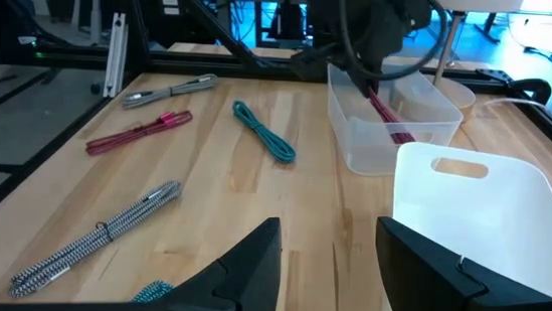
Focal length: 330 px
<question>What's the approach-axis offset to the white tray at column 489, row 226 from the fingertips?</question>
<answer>approx. 22.2 cm</answer>
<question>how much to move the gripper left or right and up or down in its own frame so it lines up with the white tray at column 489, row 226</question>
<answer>right: 19.1 cm, down: 11.8 cm</answer>
